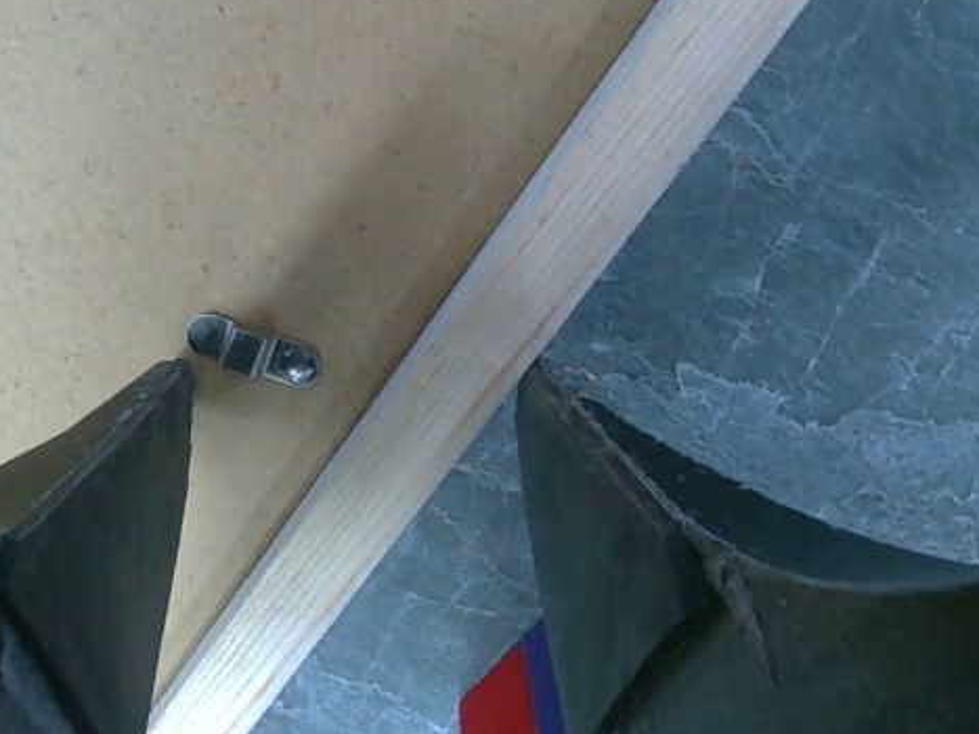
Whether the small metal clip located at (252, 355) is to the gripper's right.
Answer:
no
